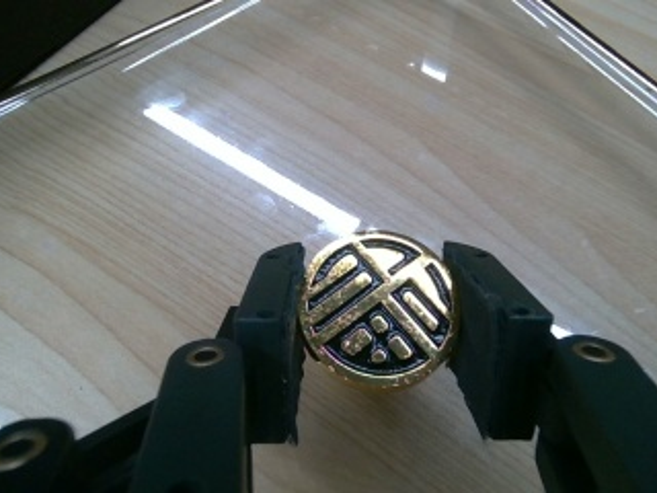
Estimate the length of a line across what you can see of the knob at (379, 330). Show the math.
Actual size: about 3.2 cm
Edge pixels: (379, 231), (379, 385)
Size in pixels = 385 - 231 = 154 px
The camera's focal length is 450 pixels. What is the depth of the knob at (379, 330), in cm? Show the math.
Depth = focal length * actual size / size in pixels = 450 * 3.2 / 154 = 9.4 cm
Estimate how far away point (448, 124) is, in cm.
16.3
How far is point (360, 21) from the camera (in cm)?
18.1
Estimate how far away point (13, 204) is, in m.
0.142
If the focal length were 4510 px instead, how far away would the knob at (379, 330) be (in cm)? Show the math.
Depth = focal length * actual size / size in pixels = 4510 * 3.2 / 154 = 93.7 cm
